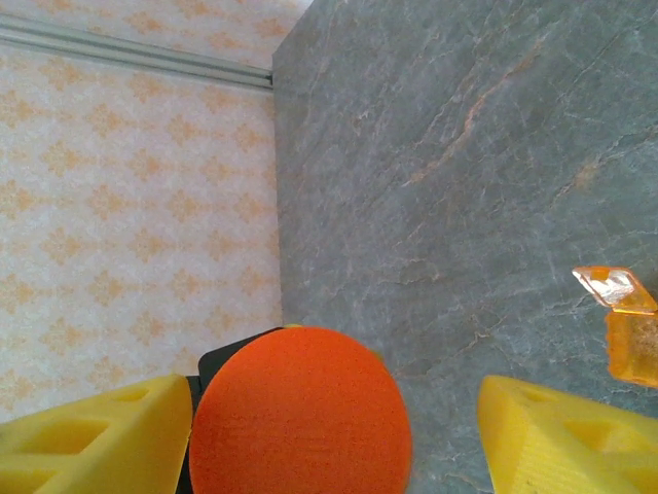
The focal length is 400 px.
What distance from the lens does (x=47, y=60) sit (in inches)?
25.46

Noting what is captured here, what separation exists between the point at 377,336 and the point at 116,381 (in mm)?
470

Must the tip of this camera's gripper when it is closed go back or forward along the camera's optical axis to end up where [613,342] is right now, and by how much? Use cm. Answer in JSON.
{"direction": "forward", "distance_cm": 13.6}

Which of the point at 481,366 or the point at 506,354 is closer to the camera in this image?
the point at 506,354

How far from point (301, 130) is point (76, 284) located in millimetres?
440

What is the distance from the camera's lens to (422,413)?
15.78 inches

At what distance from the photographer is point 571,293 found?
27.0 centimetres

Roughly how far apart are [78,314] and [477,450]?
2.021 feet

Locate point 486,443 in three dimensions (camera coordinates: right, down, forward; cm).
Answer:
(3.4, 4.4, 8.9)

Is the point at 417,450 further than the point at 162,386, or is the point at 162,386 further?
the point at 417,450

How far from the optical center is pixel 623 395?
0.795 feet

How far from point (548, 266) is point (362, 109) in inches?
11.62

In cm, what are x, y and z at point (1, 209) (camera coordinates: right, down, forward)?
(-50.4, -5.2, 60.5)

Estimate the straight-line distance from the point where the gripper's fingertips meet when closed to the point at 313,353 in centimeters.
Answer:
1.1

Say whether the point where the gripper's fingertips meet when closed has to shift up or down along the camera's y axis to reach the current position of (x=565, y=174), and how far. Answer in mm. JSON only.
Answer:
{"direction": "up", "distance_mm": 82}

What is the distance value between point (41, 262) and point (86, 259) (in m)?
0.061

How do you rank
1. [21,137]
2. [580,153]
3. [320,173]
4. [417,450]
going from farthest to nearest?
[21,137] → [320,173] → [417,450] → [580,153]

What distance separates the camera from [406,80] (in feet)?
1.361

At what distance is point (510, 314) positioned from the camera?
31.1 cm

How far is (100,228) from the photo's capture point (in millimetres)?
666

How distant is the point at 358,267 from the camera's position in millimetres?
502

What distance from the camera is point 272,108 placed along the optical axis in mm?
831

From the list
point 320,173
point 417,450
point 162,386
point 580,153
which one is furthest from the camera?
point 320,173

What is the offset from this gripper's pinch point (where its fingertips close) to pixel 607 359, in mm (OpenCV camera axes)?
(172, 38, 157)

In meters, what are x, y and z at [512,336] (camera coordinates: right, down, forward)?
(0.139, 0.071, 0.309)

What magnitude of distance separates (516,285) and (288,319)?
46.1cm

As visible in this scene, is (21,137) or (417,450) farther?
(21,137)
